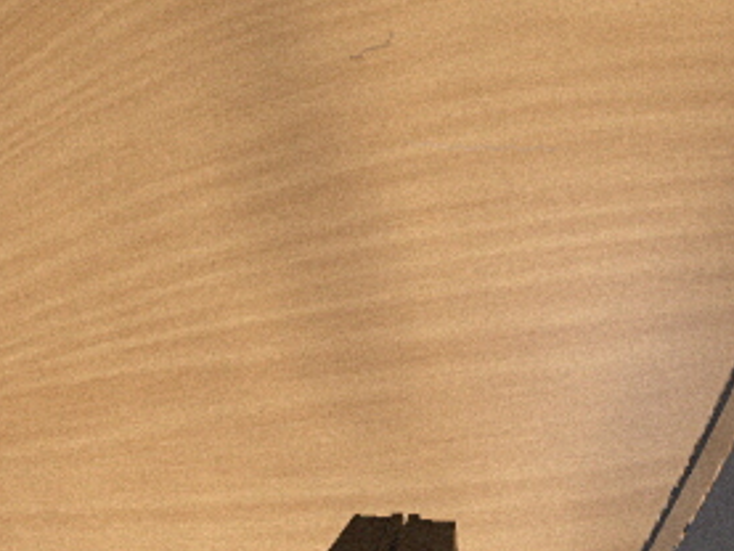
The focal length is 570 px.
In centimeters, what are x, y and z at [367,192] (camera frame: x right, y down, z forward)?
(0.0, -1.3, 9.3)

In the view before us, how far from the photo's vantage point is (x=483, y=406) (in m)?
0.096

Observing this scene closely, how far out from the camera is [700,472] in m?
0.083

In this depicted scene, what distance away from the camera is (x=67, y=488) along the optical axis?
0.135m

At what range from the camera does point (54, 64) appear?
105mm

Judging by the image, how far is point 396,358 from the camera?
9.8 centimetres

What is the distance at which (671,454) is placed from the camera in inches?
3.47

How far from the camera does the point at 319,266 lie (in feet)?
0.322

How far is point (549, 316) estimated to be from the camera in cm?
8.9

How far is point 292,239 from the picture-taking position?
9.8 cm
